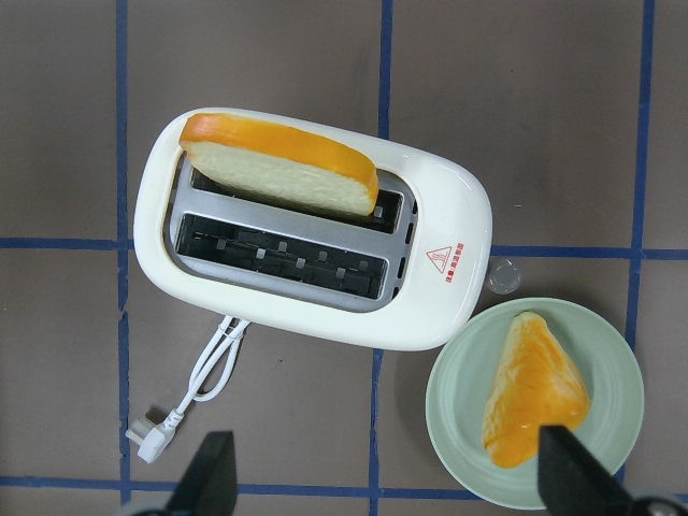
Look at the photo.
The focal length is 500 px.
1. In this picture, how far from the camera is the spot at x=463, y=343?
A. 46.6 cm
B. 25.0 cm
A. 46.6 cm
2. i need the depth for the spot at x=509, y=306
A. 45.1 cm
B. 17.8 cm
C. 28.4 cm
A. 45.1 cm
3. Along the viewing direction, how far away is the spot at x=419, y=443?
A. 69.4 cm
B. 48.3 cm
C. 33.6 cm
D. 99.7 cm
B. 48.3 cm
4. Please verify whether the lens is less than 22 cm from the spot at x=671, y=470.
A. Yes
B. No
B. No
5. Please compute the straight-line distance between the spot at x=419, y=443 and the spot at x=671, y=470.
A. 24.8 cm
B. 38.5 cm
A. 24.8 cm
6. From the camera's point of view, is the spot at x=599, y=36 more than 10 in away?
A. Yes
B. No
A. Yes
